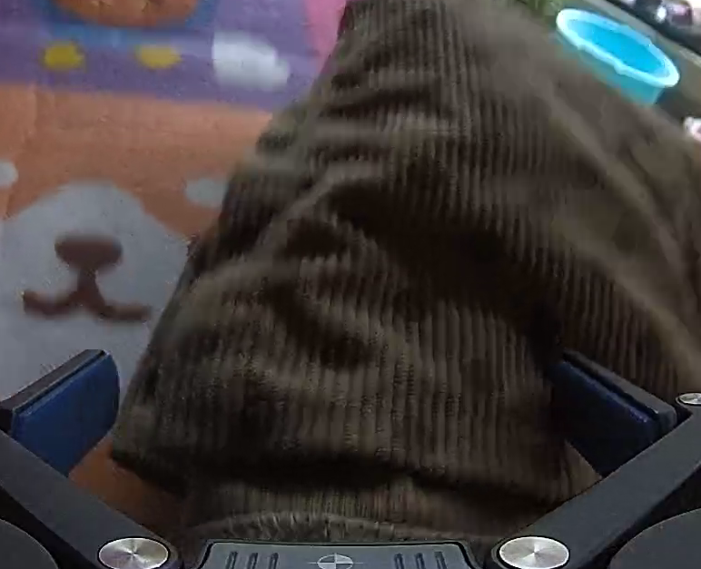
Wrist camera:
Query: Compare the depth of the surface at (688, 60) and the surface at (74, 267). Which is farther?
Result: the surface at (688, 60)
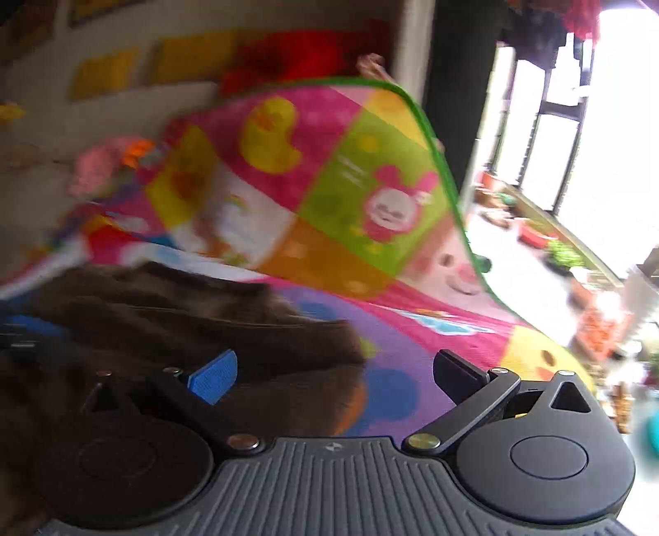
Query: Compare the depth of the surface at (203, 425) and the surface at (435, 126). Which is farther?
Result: the surface at (435, 126)
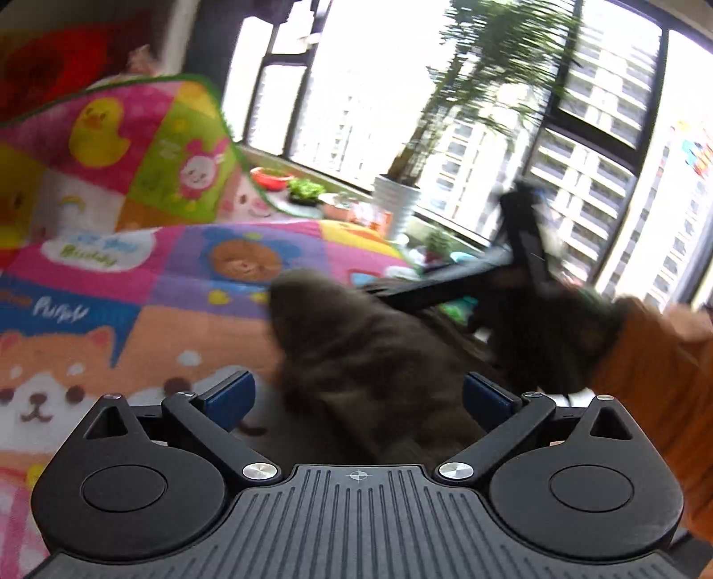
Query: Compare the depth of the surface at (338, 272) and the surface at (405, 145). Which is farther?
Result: the surface at (405, 145)
